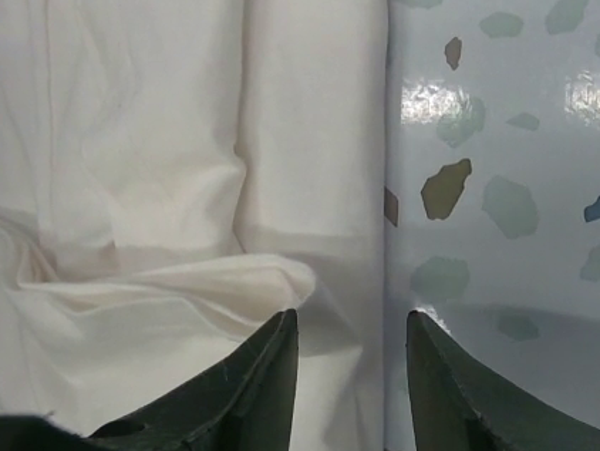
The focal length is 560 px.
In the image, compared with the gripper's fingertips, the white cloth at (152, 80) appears higher.
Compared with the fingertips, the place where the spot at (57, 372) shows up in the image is lower.
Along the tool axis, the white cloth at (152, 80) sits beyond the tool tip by 8cm.
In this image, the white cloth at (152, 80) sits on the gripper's left.
